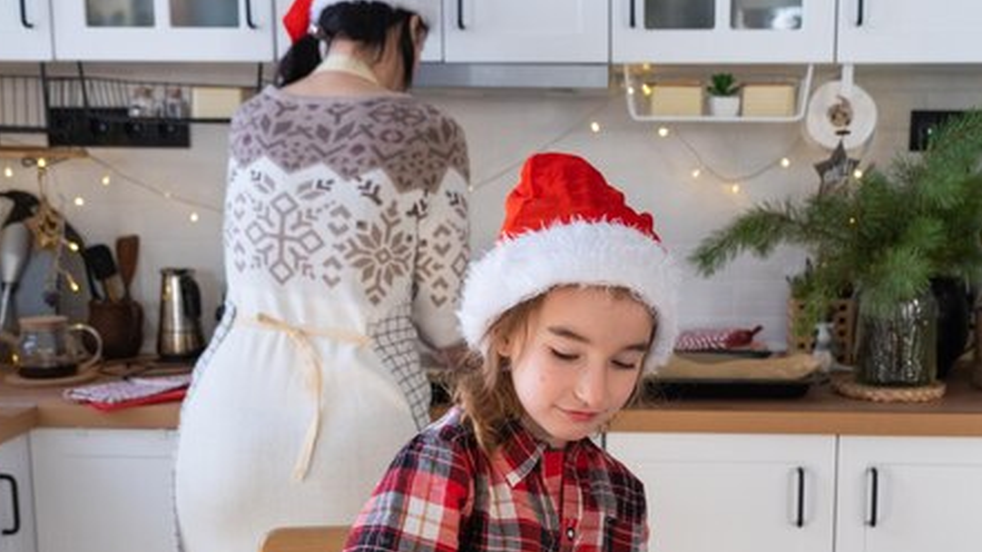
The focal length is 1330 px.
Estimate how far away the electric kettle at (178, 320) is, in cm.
282.8
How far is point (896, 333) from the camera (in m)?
2.51
